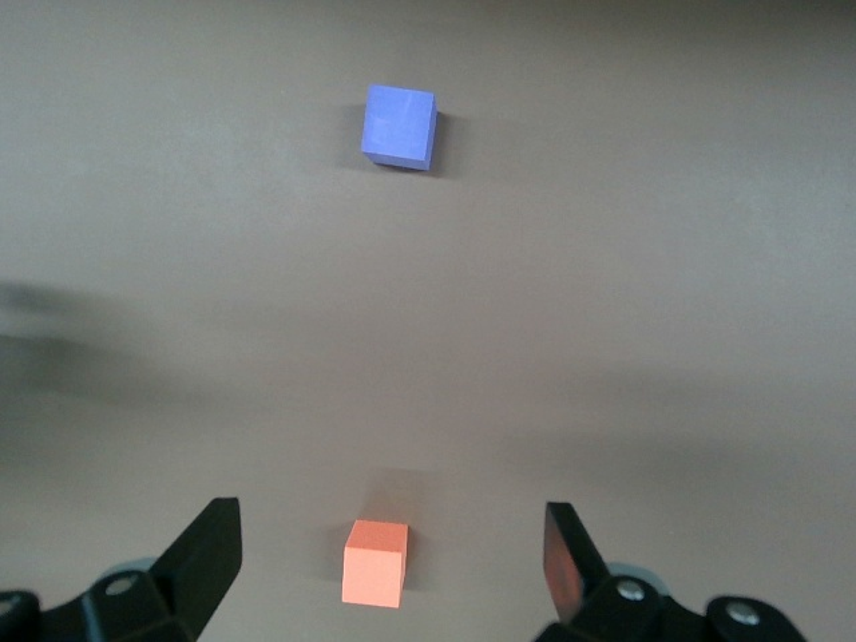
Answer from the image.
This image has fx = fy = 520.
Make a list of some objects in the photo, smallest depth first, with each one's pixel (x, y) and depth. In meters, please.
blue cube: [399, 126], 0.470 m
orange cube: [375, 553], 0.531 m

